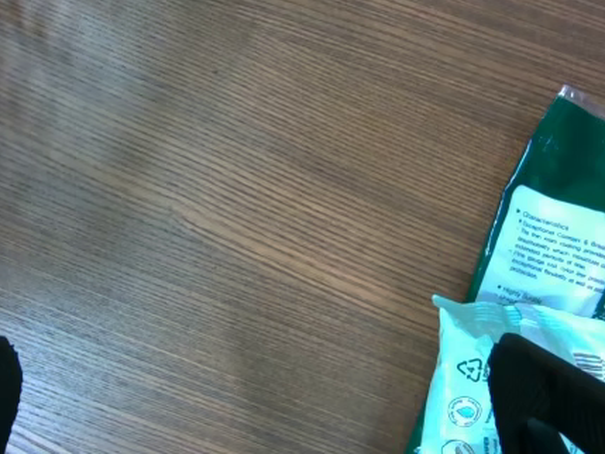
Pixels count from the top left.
Vertical direction in the photo, the package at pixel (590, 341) to the green packet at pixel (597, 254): up.
Horizontal direction the package must be moved in the image to align with the gripper: left.
For the green packet to line up with the gripper, a person would need to move it in this view to the left.
